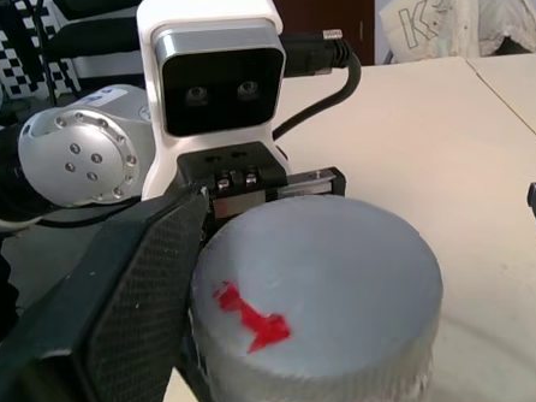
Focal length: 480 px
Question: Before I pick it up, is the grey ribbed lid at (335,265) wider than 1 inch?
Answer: Yep.

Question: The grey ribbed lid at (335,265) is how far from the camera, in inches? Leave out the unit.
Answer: 3.6

